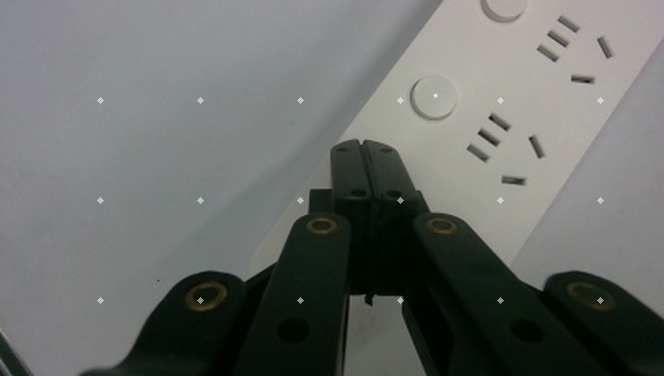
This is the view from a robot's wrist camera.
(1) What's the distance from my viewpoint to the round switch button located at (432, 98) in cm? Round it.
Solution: It's roughly 11 centimetres from the lens.
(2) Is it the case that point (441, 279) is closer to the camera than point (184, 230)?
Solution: yes
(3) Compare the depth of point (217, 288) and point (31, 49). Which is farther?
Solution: That's point (31, 49).
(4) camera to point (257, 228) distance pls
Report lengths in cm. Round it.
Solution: Around 14 centimetres.
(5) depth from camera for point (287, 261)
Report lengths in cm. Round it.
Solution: 7 centimetres.
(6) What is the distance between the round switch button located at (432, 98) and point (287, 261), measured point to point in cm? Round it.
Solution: About 8 centimetres apart.
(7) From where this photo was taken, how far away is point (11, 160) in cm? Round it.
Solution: Estimated at 15 centimetres.
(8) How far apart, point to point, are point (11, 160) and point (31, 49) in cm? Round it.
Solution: Roughly 5 centimetres.
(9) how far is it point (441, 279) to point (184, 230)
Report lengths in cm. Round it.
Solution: About 11 centimetres, straight-line.
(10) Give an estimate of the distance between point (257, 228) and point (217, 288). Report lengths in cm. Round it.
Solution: About 8 centimetres apart.
